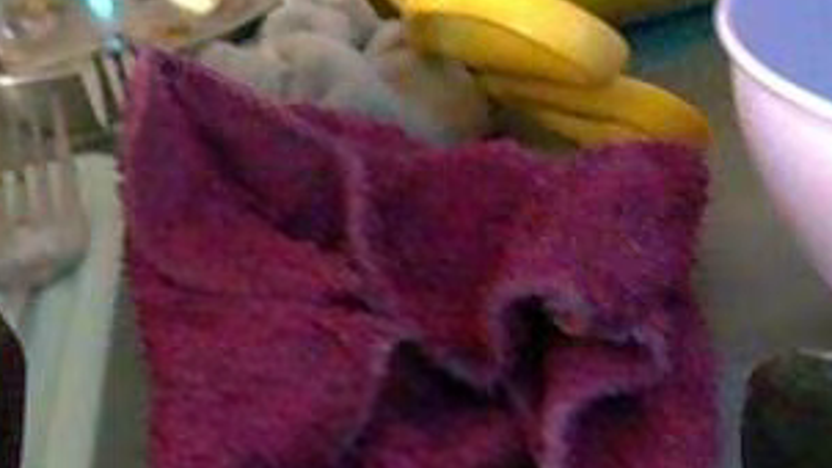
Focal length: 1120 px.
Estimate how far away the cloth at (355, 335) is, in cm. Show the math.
Physical size ≈ 9.7 cm
Edge pixels: (138, 341), (705, 326)
Size in the image = √((705 − 138)² + (341 − 326)²) = 567 px
Distance from the camera = focal length × physical size ÷ size in the image = 1120 × 9.7 ÷ 567 = 19.2 cm
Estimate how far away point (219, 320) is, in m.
0.191
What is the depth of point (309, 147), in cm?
21.2
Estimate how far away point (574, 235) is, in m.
0.184
